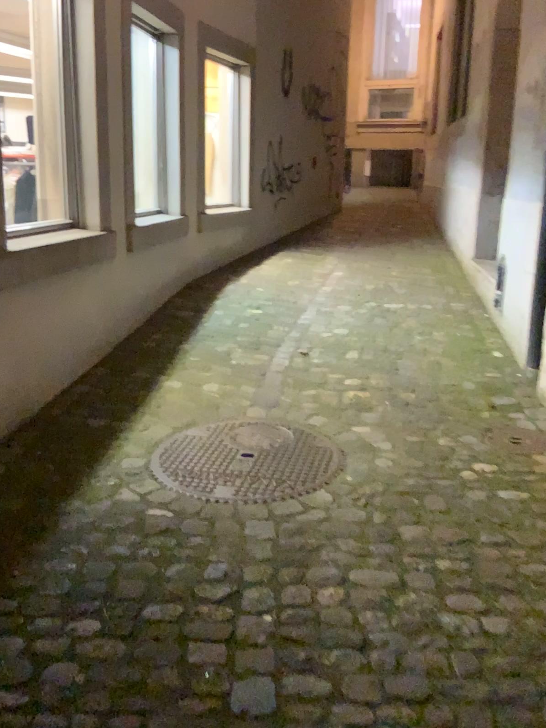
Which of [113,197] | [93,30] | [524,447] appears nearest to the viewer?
[524,447]

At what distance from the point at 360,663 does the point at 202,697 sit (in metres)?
0.36

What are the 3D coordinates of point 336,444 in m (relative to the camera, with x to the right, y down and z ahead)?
(0.24, 0.31, 2.80)

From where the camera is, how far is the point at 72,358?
3349 mm

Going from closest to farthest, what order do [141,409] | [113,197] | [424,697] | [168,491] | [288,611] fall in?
[424,697]
[288,611]
[168,491]
[141,409]
[113,197]

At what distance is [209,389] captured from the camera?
3338 millimetres

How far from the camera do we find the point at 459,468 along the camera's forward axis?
2.59 m

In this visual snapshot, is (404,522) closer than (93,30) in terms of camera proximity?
Yes

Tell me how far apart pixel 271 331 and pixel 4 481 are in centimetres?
201

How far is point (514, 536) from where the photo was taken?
7.11 ft

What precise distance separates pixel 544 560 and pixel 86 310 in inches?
90.7

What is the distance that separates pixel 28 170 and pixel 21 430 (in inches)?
46.2

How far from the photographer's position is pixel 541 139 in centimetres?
328

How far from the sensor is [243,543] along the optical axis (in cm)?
213

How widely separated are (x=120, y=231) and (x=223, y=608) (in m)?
2.40

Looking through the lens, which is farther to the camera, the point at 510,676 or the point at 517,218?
the point at 517,218

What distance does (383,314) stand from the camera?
4.50m

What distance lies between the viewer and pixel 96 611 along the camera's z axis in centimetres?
185

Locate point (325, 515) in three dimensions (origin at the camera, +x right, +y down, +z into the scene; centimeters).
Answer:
(16, 47, 229)

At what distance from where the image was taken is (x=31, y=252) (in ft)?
9.46

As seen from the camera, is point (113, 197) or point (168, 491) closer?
point (168, 491)

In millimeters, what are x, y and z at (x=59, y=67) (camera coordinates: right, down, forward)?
(-1029, -1424, 3445)

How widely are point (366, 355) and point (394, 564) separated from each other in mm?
1845
